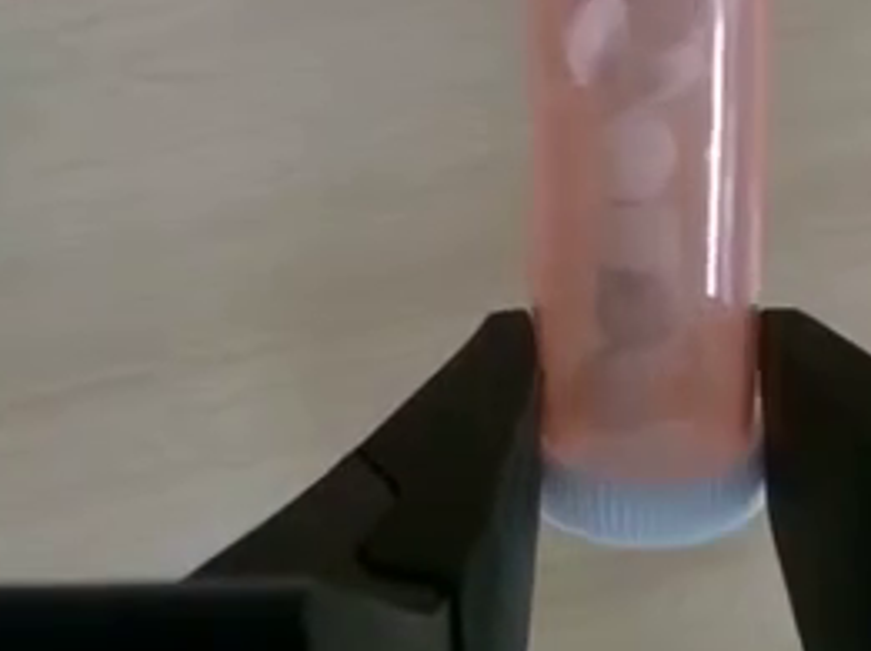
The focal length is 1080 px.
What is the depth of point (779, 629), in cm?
19.0
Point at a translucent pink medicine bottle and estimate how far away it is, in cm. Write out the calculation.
Position in the image: (642, 205)
Edges: (535, 196), (762, 196)
Size in the image = 762 - 535 = 227 px
Actual size: about 2.0 cm
Distance = focal length * actual size / size in the image = 1080 * 2.0 / 227 = 9.5 cm
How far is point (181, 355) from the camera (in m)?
0.17
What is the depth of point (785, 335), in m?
0.10
